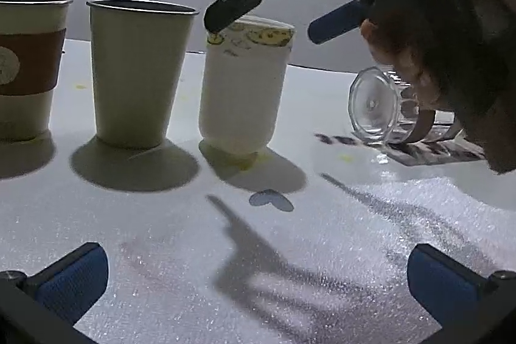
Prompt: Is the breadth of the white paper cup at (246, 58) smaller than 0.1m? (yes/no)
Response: yes

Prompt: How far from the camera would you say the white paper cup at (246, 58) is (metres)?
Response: That's 0.323m.

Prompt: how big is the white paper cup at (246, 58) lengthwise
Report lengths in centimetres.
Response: Maybe 10.8cm.

